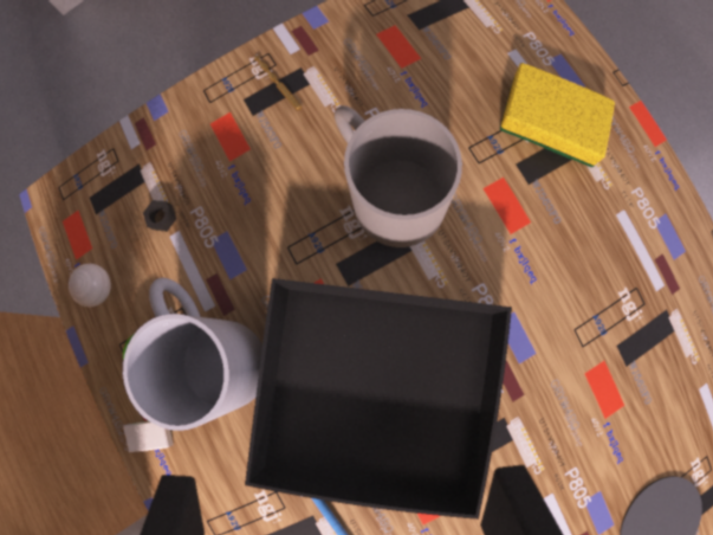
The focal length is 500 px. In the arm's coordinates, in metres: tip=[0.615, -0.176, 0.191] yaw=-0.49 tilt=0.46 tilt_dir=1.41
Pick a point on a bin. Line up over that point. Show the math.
Bin: at (377, 398)
Going straight down, the gripper lands at: (373, 393)
Error right in the image ≈ 0.004 m
Error up in the image ≈ -0.003 m
Image right, in the arm's axes = (cos(yaw), sin(yaw)) = (cos(-0.49), sin(-0.49)) = (0.882, -0.471)
Image up, in the arm's axes = (-sin(yaw), cos(yaw)) = (0.471, 0.882)
Move = error right × image right + error up × image up = 0.004 × (0.882, -0.471) + (-0.003) × (0.471, 0.882) = (0.002, -0.005) m
New position = tip + move = (0.615, -0.176) + (0.002, -0.005) = (0.617, -0.181) m
Distance to move = √(0.002² + (-0.005)²) = 0.005 m
Lined up already (within 0.02 m)? 0.005 < 0.02, so yes
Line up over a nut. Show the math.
Nut: at (151, 214)
Going straight down, the gripper lands at: (373, 393)
Error right in the image ≈ -0.197 m
Error up in the image ≈ 0.158 m
Image right, in the arm's axes = (cos(yaw), sin(yaw)) = (cos(-0.49), sin(-0.49)) = (0.882, -0.471)
Image up, in the arm's axes = (-sin(yaw), cos(yaw)) = (0.471, 0.882)
Move = error right × image right + error up × image up = -0.197 × (0.882, -0.471) + 0.158 × (0.471, 0.882) = (-0.099, 0.232) m
New position = tip + move = (0.615, -0.176) + (-0.099, 0.232) = (0.516, 0.056) m
Distance to move = √((-0.099)² + 0.232²) = 0.252 m
Lined up already (within 0.02 m)? 0.252 ≥ 0.02, so no
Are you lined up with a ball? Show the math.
Ball: at (89, 285)
Going straight down, the gripper lands at: (373, 393)
Error right in the image ≈ -0.243 m
Error up in the image ≈ 0.092 m
Image right, in the arm's axes = (cos(yaw), sin(yaw)) = (cos(-0.49), sin(-0.49)) = (0.882, -0.471)
Image up, in the arm's axes = (-sin(yaw), cos(yaw)) = (0.471, 0.882)
Move = error right × image right + error up × image up = -0.243 × (0.882, -0.471) + 0.092 × (0.471, 0.882) = (-0.171, 0.196) m
New position = tip + move = (0.615, -0.176) + (-0.171, 0.196) = (0.444, 0.020) m
Distance to move = √((-0.171)² + 0.196²) = 0.260 m
Lined up (within 0.02 m)? 0.260 ≥ 0.02, so no
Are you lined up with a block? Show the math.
Block: at (147, 437)
Going straight down, the gripper lands at: (373, 393)
Error right in the image ≈ -0.197 m
Error up in the image ≈ -0.043 m
Image right, in the arm's axes = (cos(yaw), sin(yaw)) = (cos(-0.49), sin(-0.49)) = (0.882, -0.471)
Image up, in the arm's axes = (-sin(yaw), cos(yaw)) = (0.471, 0.882)
Move = error right × image right + error up × image up = -0.197 × (0.882, -0.471) + (-0.043) × (0.471, 0.882) = (-0.194, 0.055) m
New position = tip + move = (0.615, -0.176) + (-0.194, 0.055) = (0.421, -0.121) m
Distance to move = √((-0.194)² + 0.055²) = 0.202 m
Lined up (within 0.02 m)? 0.202 ≥ 0.02, so no
